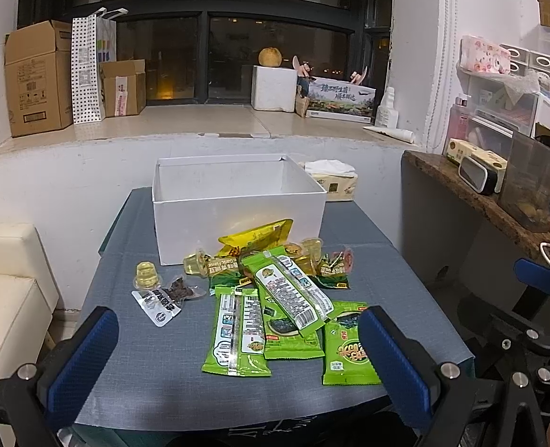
[INFO] open white box (x, y): (239, 206)
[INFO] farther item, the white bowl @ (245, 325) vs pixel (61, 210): Not visible
